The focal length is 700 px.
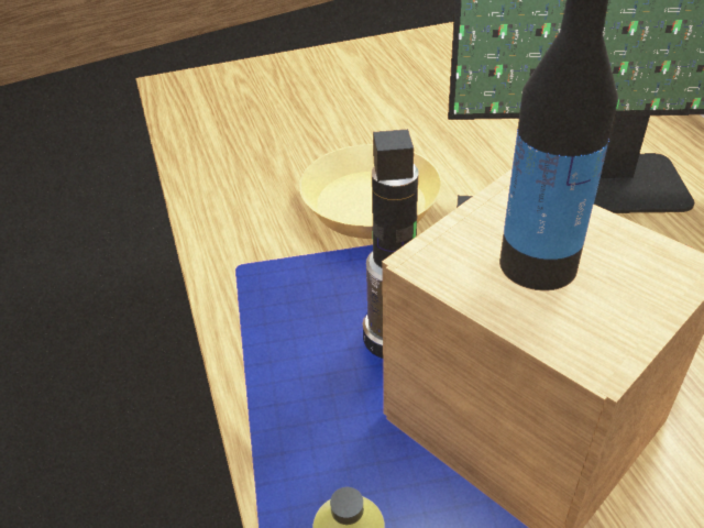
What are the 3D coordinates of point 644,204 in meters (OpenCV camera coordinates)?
(0.485, -0.100, 1.159)

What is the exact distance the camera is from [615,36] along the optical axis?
104.1 cm

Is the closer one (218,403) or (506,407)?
(506,407)

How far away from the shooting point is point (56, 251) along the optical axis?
2192mm

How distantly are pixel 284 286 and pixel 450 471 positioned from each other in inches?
15.22

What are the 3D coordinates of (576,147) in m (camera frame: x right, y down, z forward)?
(0.181, -0.093, 0.561)

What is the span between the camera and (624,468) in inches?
30.24

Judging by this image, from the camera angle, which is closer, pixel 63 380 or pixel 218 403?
pixel 218 403

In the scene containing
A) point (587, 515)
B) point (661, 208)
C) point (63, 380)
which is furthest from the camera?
point (63, 380)

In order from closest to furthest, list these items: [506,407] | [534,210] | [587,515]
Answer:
[534,210] < [506,407] < [587,515]

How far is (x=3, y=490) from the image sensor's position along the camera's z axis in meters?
1.561

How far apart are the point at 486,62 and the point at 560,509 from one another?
2.204 ft

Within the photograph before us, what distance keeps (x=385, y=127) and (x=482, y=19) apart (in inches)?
15.66

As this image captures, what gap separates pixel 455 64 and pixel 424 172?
209mm

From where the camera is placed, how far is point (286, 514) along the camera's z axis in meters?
0.773

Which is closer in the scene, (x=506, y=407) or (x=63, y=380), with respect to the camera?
(x=506, y=407)

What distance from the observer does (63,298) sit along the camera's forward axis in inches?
79.80

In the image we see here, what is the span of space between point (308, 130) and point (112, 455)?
0.880 meters

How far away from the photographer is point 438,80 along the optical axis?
1537mm

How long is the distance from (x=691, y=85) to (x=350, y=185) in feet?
1.872

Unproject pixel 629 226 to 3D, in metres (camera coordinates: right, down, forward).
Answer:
(0.292, -0.040, 0.734)

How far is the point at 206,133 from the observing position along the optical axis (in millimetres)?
1401

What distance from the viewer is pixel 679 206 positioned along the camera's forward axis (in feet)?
3.776
